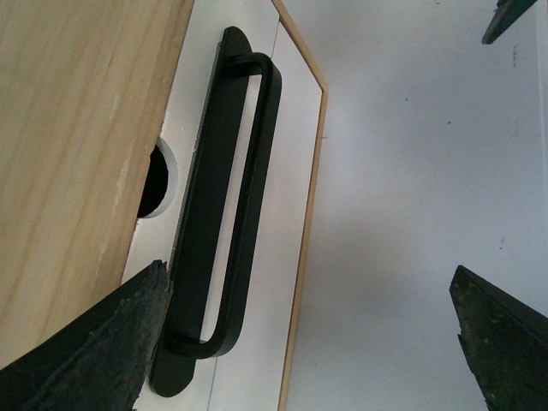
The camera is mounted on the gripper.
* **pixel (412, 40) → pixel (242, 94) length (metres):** 0.22
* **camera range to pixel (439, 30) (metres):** 0.32
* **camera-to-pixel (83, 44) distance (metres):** 0.19
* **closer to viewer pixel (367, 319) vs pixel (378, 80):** pixel (367, 319)
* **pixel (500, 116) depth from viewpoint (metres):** 0.27
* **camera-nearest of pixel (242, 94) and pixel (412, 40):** pixel (242, 94)
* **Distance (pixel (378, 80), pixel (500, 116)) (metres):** 0.11
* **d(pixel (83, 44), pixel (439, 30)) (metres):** 0.30
